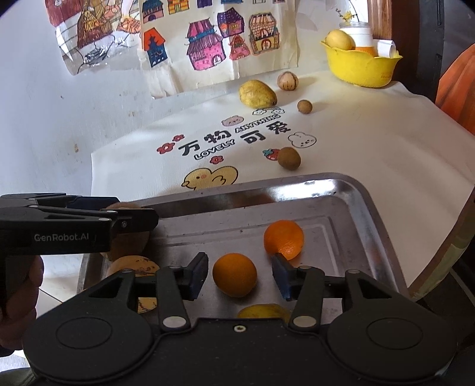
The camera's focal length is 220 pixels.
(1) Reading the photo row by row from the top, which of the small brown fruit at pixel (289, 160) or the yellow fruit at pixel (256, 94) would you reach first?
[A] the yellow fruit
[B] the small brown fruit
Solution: A
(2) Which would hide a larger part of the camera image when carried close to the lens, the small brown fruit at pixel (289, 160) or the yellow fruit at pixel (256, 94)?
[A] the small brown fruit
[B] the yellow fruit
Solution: B
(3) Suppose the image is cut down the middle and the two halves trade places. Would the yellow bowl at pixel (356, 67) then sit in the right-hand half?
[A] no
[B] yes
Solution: A
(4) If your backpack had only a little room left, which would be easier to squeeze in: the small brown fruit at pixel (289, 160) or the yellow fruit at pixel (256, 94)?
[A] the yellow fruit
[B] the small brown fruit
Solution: B
